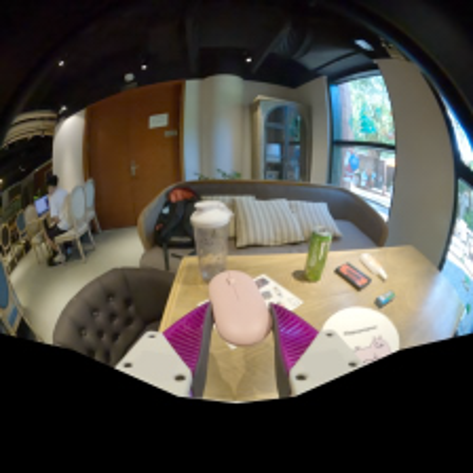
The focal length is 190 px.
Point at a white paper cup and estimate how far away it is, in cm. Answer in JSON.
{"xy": [212, 229], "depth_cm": 41.7}
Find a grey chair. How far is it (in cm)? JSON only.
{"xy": [106, 313], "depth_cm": 48.2}
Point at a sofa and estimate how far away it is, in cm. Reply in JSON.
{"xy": [260, 191], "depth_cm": 151.6}
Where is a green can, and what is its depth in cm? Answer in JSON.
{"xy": [317, 254], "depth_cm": 45.7}
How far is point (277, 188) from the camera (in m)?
1.507
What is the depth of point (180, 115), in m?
2.348
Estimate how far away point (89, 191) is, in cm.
211.4
